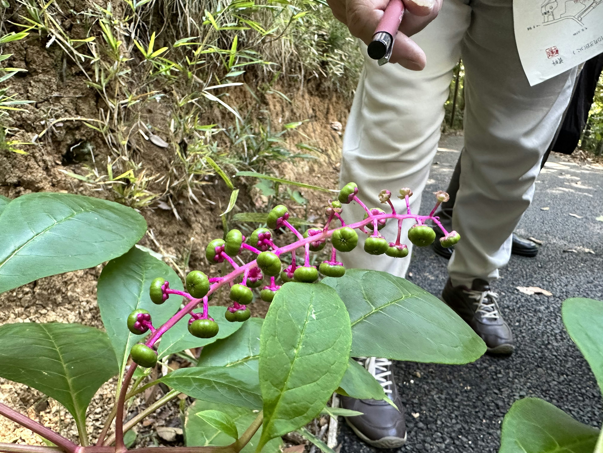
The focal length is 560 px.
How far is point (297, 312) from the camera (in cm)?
19.3
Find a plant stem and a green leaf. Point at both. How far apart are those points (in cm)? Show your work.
Plant stem: pixel (145, 414), depth ≈ 25.5 cm
Green leaf: pixel (403, 320), depth ≈ 22.4 cm
Gap in the image plane ≈ 12.0 cm
Depth gap = 25.5 − 22.4 = 3.1 cm
Straight-line distance = √(gap in the image plane² + depth gap²) = √(12.0² + 3.1²) = 12.4 cm
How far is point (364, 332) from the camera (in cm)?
22.3
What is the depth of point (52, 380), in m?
0.233
